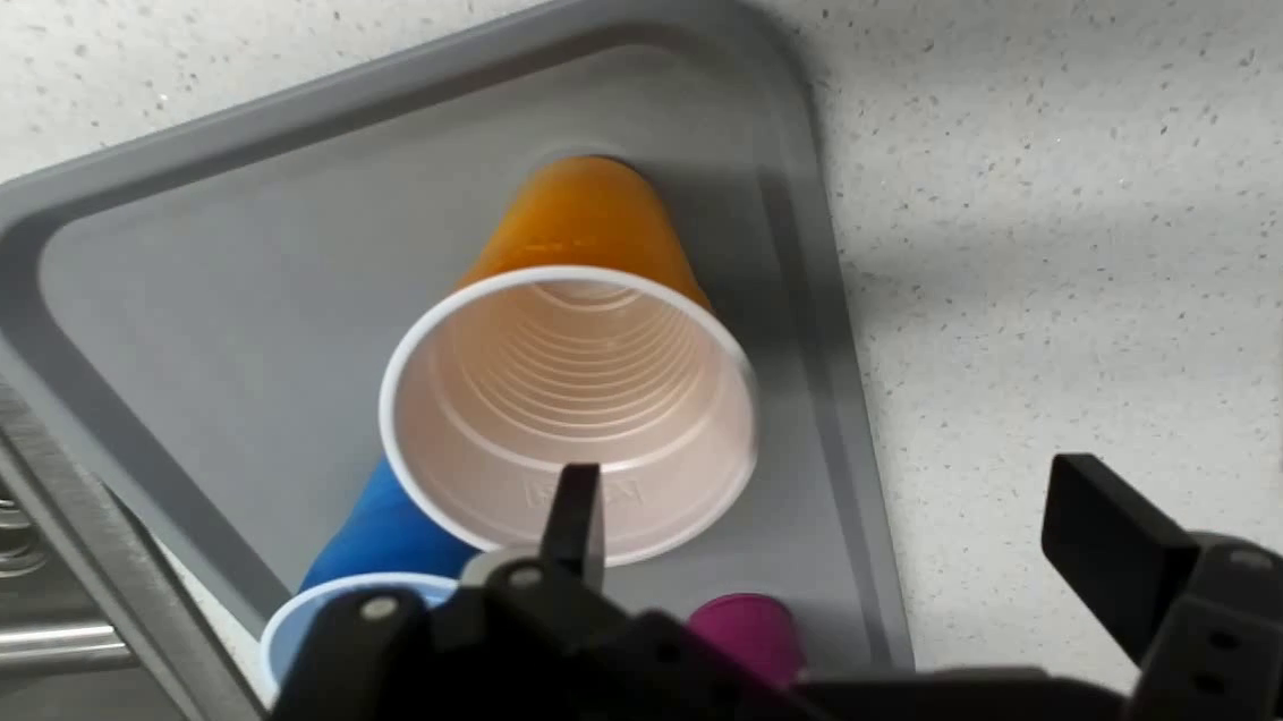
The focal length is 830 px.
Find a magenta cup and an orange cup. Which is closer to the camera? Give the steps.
Magenta cup: pixel (739, 621), depth ≈ 40.5 cm
Orange cup: pixel (574, 364), depth ≈ 27.7 cm
Depths: 27.7 < 40.5
Closer: orange cup
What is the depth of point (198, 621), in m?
0.415
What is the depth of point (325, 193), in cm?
28.5
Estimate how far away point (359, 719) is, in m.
0.087
